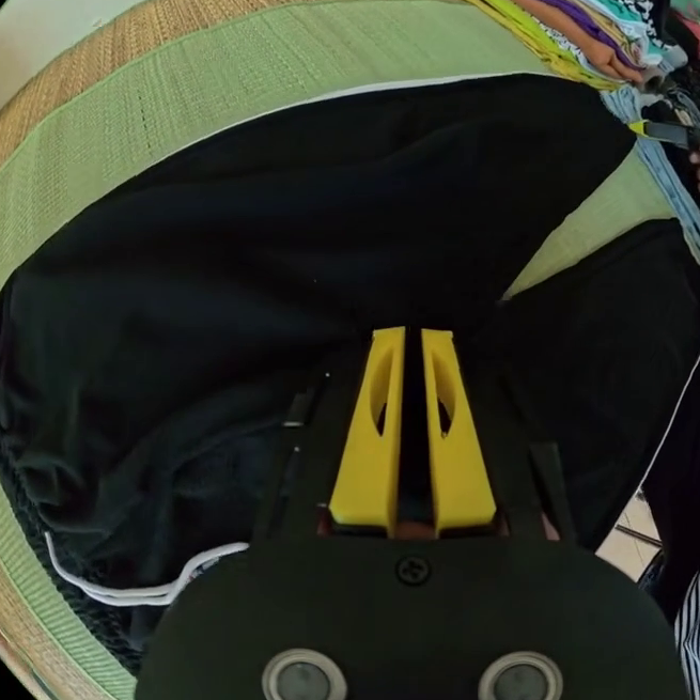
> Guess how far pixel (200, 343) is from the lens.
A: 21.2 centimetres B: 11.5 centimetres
A
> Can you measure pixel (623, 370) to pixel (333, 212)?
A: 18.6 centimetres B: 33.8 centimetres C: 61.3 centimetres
B
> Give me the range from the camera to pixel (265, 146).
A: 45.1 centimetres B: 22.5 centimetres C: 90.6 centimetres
B
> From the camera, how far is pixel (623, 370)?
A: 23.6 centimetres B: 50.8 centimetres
A
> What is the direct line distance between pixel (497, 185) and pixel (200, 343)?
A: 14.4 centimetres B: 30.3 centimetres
B
